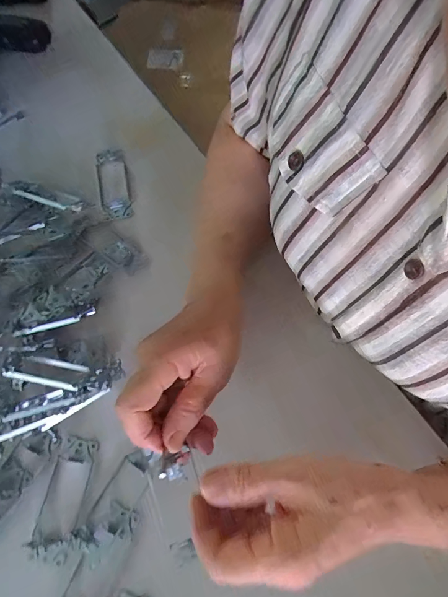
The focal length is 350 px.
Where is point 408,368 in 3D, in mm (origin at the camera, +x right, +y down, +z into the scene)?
(126, 48, 236)

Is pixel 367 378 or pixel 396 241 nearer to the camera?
pixel 396 241

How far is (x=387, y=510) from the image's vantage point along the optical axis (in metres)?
0.22

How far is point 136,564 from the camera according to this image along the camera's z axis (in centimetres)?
30.9

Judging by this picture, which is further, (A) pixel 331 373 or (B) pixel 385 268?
(A) pixel 331 373

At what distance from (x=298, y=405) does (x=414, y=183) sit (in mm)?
245

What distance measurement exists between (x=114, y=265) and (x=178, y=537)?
27.7 centimetres

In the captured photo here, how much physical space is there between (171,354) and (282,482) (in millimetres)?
114

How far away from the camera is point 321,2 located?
21.1 cm

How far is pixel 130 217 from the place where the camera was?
1.402 feet

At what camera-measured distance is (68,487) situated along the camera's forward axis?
33.0cm

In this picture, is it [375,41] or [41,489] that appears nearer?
[375,41]

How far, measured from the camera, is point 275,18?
25.9 cm

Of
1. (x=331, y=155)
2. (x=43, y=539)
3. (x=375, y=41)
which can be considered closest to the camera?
(x=375, y=41)

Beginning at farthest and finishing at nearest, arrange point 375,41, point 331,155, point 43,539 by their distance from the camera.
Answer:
point 43,539, point 331,155, point 375,41

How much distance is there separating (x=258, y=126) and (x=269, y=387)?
0.26 meters

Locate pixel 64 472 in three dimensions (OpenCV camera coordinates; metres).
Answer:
(-0.153, 0.167, 0.335)

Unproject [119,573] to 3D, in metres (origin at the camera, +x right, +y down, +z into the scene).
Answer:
(-0.092, 0.242, 0.306)

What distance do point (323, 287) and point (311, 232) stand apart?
0.145 ft

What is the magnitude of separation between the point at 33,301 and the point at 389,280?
1.127 ft

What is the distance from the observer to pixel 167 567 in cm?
30.8

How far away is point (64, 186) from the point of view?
0.44 m

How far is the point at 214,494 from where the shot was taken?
228 mm
